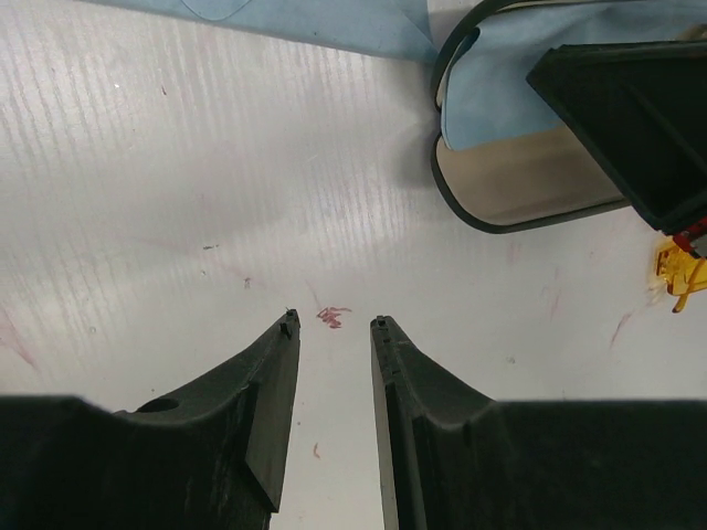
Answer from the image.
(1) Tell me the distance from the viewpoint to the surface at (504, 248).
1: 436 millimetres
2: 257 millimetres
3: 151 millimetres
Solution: 2
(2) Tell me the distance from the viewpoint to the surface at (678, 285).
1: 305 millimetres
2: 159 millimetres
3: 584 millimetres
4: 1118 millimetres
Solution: 1
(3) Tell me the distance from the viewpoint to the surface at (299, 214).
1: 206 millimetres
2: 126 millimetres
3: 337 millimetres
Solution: 1
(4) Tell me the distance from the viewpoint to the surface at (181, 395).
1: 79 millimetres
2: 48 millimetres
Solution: 1
